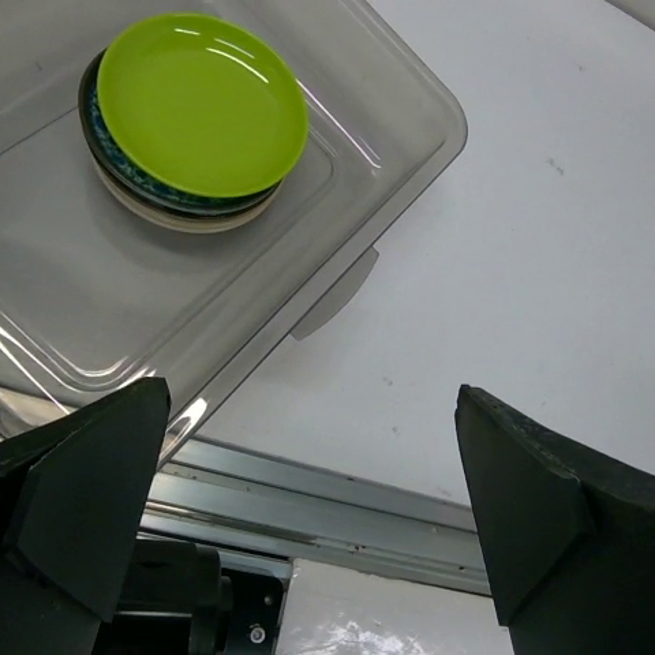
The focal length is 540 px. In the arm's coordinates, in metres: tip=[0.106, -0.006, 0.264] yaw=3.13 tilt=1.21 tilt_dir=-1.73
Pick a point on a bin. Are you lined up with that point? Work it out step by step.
Bin: at (405, 130)
Where the gripper would land if it went straight down: (192, 456)
Gap right in the image ≈ 0.179 m
Gap up in the image ≈ 0.322 m
Image right, in the arm's axes = (cos(yaw), sin(yaw)) = (cos(3.13), sin(3.13)) = (-1.000, 0.012)
Image up, in the arm's axes = (-sin(yaw), cos(yaw)) = (-0.012, -1.000)
Move = gap right * image right + gap up * image up = 0.179 * (-1.000, 0.012) + 0.322 * (-0.012, -1.000) = (-0.183, -0.320) m
New position = tip + move = (0.106, -0.006) + (-0.183, -0.320) = (-0.077, -0.326) m
Distance to move = sqrt((-0.183)^2 + (-0.320)^2) = 0.369 m
Lined up (within 0.02 m)? 0.369 >= 0.02, so no
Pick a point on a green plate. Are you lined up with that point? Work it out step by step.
Green plate: at (201, 103)
Where the gripper would land if it went straight down: (192, 456)
Gap right in the image ≈ -0.023 m
Gap up in the image ≈ 0.246 m
Image right, in the arm's axes = (cos(yaw), sin(yaw)) = (cos(3.13), sin(3.13)) = (-1.000, 0.012)
Image up, in the arm's axes = (-sin(yaw), cos(yaw)) = (-0.012, -1.000)
Move = gap right * image right + gap up * image up = -0.023 * (-1.000, 0.012) + 0.246 * (-0.012, -1.000) = (0.020, -0.246) m
New position = tip + move = (0.106, -0.006) + (0.020, -0.246) = (0.126, -0.252) m
Distance to move = sqrt(0.020^2 + (-0.246)^2) = 0.247 m
Lined up (within 0.02 m)? 0.247 >= 0.02, so no
